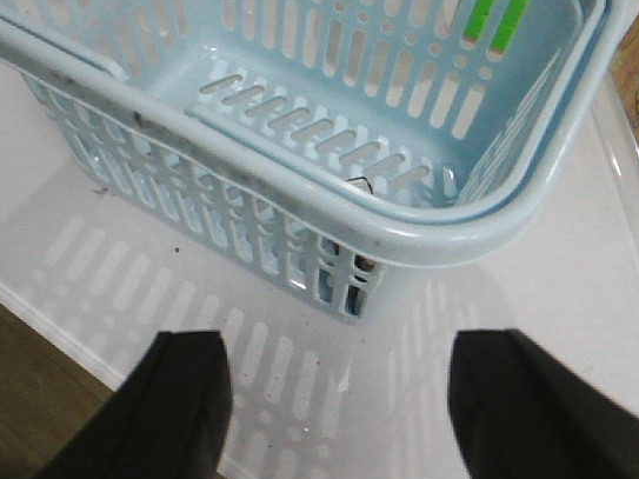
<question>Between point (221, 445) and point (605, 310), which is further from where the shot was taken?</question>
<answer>point (605, 310)</answer>
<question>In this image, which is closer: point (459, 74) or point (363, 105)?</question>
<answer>point (459, 74)</answer>
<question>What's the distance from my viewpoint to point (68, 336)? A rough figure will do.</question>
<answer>37 cm</answer>
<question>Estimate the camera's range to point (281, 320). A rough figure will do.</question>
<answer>39 cm</answer>
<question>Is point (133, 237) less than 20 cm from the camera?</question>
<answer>no</answer>
